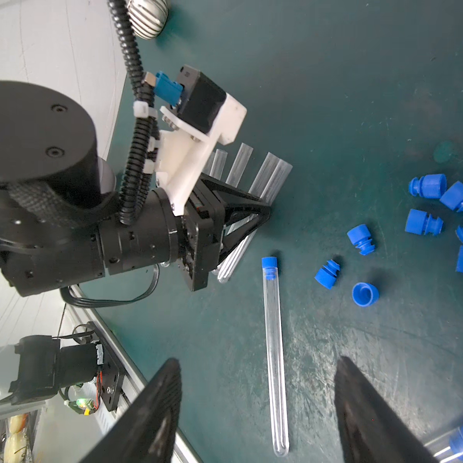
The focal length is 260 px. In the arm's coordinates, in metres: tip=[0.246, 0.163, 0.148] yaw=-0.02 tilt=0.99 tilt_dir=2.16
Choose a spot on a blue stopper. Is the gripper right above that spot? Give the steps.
Blue stopper: at (358, 235)
Going straight down, the gripper lands at: (377, 341)
Error right in the picture ≈ 0.001 m
Error up in the picture ≈ 0.074 m
Picture right, in the arm's axes = (cos(yaw), sin(yaw)) = (cos(-0.02), sin(-0.02)) = (1.000, -0.020)
Picture up, in the arm's axes = (-sin(yaw), cos(yaw)) = (0.020, 1.000)
Move = error right × picture right + error up × picture up = 0.001 × (1.000, -0.020) + 0.074 × (0.020, 1.000) = (0.002, 0.074) m
Goal = tip + move = (0.246, 0.163) + (0.002, 0.074) = (0.248, 0.237) m
Distance to move = √(0.002² + 0.074²) = 0.074 m
Lined up (within 0.02 m)? 0.074 ≥ 0.02, so no
